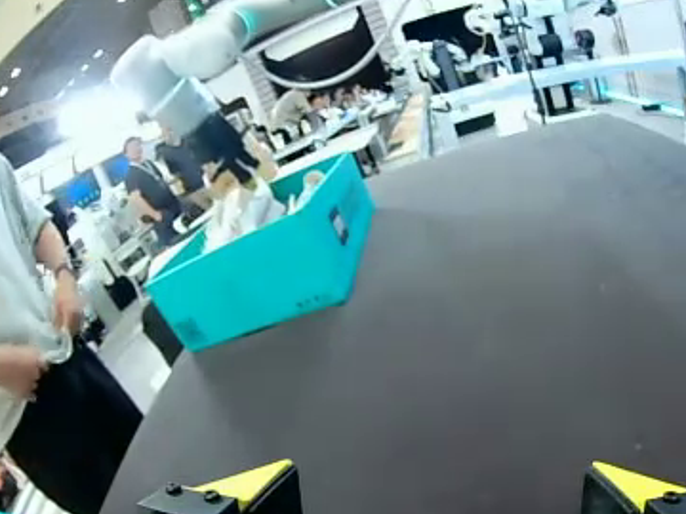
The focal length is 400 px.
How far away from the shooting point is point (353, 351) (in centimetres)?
43.4

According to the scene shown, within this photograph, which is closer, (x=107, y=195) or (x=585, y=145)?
(x=585, y=145)

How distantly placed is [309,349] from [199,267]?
205 millimetres

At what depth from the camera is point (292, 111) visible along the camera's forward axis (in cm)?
454.9

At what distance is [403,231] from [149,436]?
511mm

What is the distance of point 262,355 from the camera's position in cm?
52.0

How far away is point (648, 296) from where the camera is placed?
29.4cm

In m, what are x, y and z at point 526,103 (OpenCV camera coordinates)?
(1.856, -1.724, 3.804)

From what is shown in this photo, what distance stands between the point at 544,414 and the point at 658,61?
2537 millimetres

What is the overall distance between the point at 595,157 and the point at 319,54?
678.8 cm

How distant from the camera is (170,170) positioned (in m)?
3.93

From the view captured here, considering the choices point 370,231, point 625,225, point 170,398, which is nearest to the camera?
point 625,225

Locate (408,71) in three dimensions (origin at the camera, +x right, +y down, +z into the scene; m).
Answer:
(0.698, -2.366, 4.689)

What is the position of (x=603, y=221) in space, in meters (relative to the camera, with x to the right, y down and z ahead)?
(0.325, -0.055, 0.436)

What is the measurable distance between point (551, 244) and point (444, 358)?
0.21 metres

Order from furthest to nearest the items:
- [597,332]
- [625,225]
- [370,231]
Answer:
1. [370,231]
2. [625,225]
3. [597,332]

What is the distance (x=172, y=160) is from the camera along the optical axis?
3.90 meters

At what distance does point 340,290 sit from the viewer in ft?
1.77

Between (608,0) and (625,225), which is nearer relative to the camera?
(625,225)

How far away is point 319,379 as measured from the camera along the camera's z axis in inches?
16.40

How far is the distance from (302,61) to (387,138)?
4120 mm

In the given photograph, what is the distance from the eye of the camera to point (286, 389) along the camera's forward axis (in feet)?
1.40

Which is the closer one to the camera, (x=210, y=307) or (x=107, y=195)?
(x=210, y=307)
